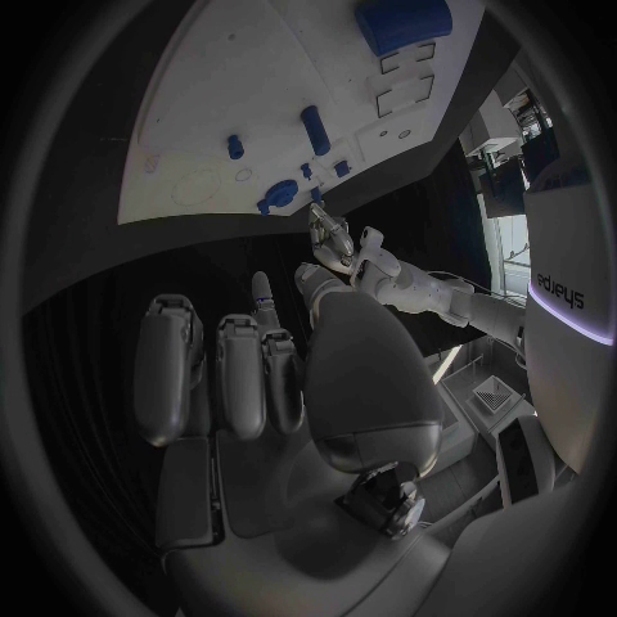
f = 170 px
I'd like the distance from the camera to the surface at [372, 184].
0.458 m
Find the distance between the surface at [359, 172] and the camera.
0.329 m
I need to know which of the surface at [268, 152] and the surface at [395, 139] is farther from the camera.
the surface at [395, 139]
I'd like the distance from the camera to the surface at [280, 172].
0.229 m
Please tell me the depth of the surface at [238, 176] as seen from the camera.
0.189 m
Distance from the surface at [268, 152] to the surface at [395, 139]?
0.223 m
